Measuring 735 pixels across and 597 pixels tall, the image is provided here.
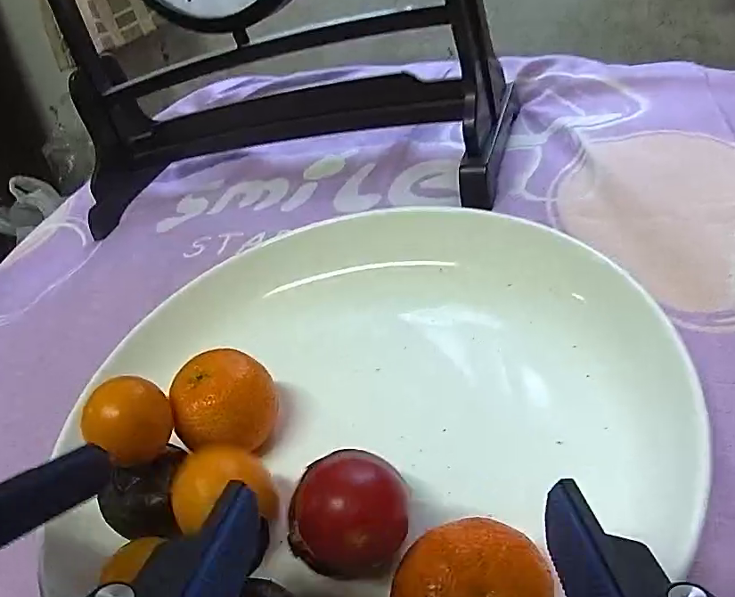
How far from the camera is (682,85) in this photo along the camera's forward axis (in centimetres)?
34.6

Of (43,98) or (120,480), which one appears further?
(43,98)

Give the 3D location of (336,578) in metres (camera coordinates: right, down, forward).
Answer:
(-0.011, 0.092, 0.164)

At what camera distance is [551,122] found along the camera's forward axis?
364 mm

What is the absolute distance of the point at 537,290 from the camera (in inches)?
8.93

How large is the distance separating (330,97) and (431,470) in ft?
0.956

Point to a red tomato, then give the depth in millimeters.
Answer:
[353, 514], 153 millimeters

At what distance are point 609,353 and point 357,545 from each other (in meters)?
0.117

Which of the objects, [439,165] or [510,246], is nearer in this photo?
[510,246]

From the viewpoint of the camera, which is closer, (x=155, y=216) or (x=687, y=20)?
(x=155, y=216)

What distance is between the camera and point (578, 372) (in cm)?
19.9

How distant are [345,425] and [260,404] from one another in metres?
0.035

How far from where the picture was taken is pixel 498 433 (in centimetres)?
19.2

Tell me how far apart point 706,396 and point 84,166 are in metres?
1.544

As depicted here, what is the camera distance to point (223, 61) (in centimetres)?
38.4

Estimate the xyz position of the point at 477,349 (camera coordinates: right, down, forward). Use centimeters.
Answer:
(4.6, 2.1, 22.5)

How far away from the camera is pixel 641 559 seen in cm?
8.0

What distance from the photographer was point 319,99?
1.275 ft
